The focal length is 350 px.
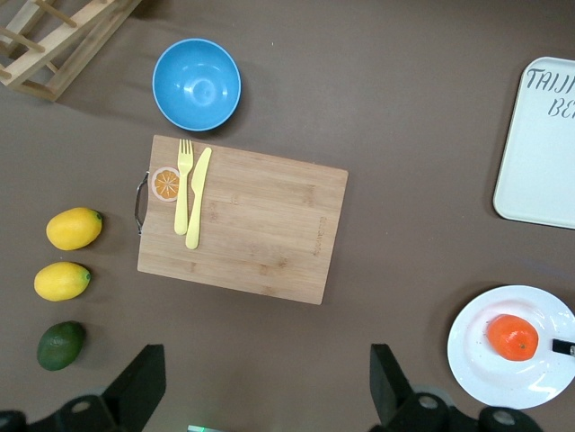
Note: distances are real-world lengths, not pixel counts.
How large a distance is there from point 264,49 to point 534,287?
60.8cm

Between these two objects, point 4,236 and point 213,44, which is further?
point 4,236

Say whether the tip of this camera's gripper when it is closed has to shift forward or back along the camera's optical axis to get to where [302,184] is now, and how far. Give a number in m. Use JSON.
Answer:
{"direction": "forward", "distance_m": 0.419}

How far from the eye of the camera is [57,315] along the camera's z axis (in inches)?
24.64

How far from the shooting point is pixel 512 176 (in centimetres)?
58.7

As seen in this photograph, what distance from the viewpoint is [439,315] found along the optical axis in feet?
2.050

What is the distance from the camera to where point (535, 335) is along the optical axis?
1.902ft

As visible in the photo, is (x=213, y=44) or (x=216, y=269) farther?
(x=216, y=269)

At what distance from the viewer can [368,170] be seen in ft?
1.934

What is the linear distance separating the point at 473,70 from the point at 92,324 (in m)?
0.792

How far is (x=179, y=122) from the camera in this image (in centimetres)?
54.3

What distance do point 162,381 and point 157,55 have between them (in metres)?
0.560

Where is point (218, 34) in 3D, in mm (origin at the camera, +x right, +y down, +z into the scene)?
(-116, -300, 560)

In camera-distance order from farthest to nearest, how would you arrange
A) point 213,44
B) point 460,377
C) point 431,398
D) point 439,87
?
point 460,377
point 439,87
point 213,44
point 431,398

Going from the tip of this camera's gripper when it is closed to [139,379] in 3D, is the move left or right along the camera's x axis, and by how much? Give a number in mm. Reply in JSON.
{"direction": "left", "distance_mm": 44}

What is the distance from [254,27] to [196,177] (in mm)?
261

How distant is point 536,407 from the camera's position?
65.0 cm

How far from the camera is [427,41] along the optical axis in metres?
0.560

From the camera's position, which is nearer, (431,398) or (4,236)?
(431,398)

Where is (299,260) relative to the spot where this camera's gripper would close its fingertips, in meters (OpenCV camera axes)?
(0.026, 0.008, 0.437)

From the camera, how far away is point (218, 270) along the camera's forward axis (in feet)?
1.981

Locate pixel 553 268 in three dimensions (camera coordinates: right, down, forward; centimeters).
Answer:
(46.8, 8.6, 61.2)

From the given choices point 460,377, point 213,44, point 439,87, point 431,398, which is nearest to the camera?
point 431,398

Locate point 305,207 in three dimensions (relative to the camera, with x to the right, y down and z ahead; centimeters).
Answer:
(2.6, -2.1, 58.8)

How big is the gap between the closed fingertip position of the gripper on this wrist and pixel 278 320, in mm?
476

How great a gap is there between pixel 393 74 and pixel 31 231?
0.676m

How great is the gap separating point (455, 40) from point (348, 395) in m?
0.643
